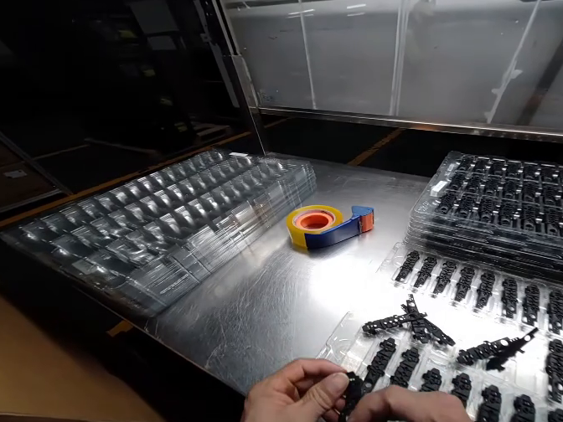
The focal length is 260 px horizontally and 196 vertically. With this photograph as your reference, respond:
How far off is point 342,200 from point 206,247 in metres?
0.337

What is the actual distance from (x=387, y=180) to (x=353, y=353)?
0.539 meters

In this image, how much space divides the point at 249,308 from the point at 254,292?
0.034 metres

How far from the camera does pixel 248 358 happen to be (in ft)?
1.144

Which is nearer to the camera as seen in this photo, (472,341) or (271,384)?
(271,384)

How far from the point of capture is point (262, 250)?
57.4 cm

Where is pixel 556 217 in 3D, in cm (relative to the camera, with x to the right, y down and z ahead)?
(41.6, 1.0, 32.2)

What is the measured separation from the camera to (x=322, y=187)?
703 millimetres

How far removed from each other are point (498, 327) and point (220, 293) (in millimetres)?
420

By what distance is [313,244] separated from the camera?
0.488 m

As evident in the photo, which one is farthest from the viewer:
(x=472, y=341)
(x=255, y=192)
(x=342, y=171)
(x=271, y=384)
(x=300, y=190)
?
(x=342, y=171)

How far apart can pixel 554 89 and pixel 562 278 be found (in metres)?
0.439

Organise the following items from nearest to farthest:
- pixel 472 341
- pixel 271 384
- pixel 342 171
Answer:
pixel 271 384, pixel 472 341, pixel 342 171

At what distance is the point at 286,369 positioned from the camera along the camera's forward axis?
0.236m

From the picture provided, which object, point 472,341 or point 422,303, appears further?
point 422,303

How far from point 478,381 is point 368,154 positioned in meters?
2.296

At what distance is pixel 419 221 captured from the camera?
40.4 cm

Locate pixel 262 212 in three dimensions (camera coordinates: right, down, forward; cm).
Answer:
(-3.3, 0.3, 54.9)

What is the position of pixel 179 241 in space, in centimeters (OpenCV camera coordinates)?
(-15.0, 6.4, 44.9)

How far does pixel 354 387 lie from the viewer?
0.742ft

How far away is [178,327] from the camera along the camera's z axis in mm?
418

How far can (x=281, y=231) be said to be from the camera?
0.605 meters

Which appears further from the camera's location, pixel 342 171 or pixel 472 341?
pixel 342 171
